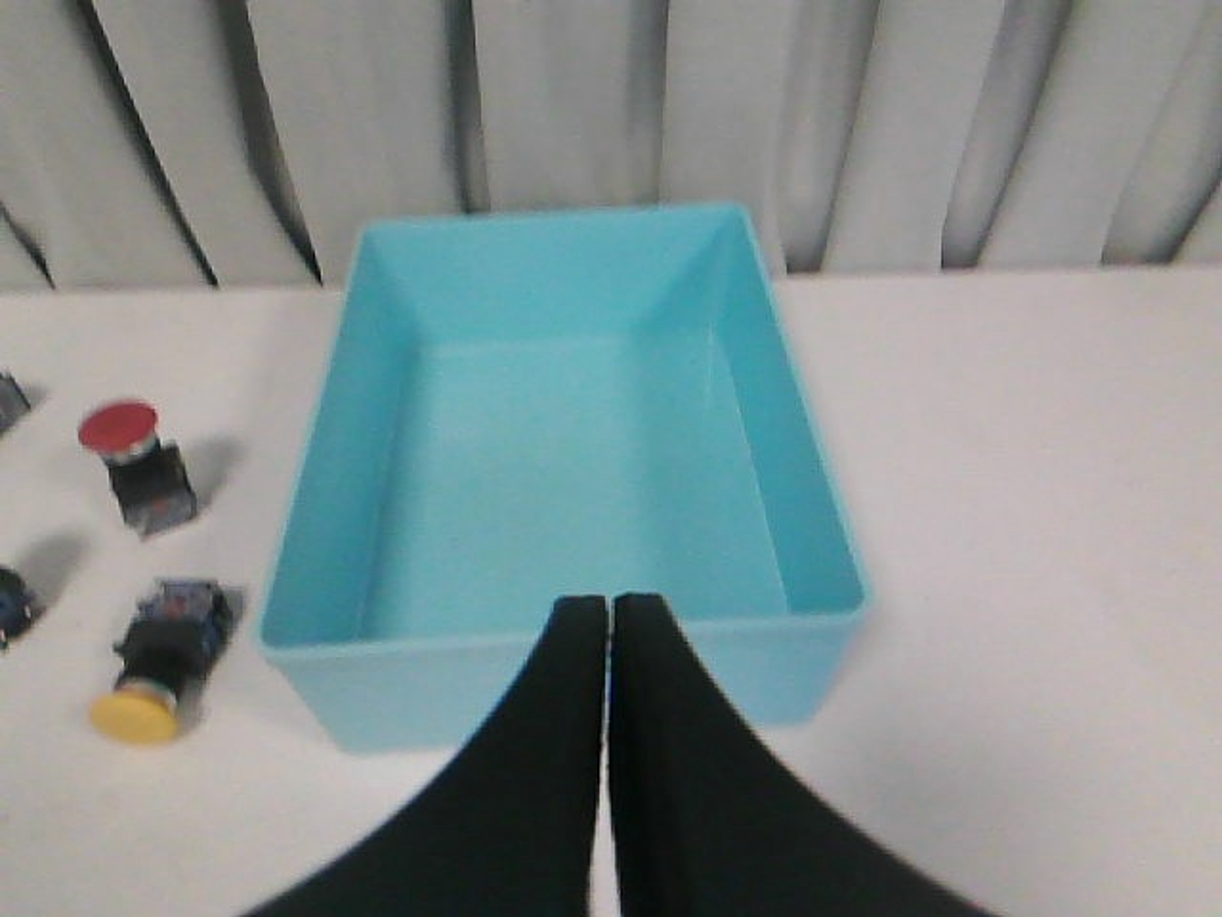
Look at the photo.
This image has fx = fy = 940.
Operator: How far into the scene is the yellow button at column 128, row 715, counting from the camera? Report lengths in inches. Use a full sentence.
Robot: In camera coordinates, the yellow button at column 128, row 715 has a depth of 16.6 in.
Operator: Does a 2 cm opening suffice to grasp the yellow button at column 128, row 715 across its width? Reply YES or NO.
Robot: NO
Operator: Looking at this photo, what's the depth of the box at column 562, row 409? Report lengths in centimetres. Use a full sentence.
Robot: From where the picture was taken, the box at column 562, row 409 is about 58.5 cm away.
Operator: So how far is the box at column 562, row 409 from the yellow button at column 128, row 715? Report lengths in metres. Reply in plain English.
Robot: Straight-line distance, the box at column 562, row 409 to the yellow button at column 128, row 715: 0.284 m.
